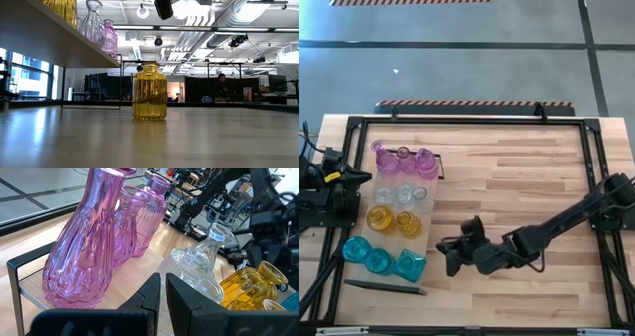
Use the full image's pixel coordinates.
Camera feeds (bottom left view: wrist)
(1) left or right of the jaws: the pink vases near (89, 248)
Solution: Left, I think.
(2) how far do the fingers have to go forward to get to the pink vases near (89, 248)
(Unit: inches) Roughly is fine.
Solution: Still 1 inch.
